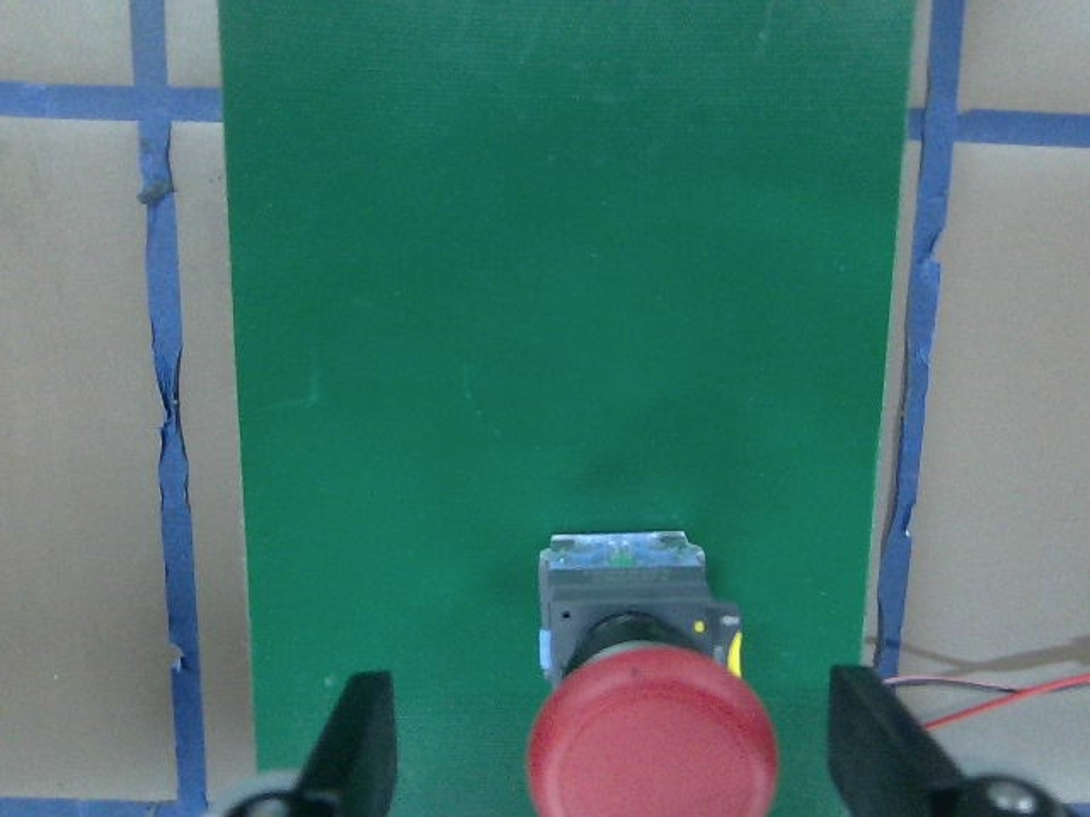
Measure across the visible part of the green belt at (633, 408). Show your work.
Physical span ~ 14.8 cm
Edges: (240, 408), (881, 408)
Span in pixels = 881 - 240 = 641 px
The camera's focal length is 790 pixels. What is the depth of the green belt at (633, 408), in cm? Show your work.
Depth = focal length * physical span / span in pixels = 790 * 14.8 / 641 = 18.2 cm
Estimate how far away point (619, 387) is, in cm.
18.5
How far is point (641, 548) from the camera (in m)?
0.19
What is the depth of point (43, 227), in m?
0.24
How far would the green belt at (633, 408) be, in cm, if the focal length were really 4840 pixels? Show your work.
Depth = focal length * physical span / span in pixels = 4840 * 14.8 / 641 = 111.8 cm
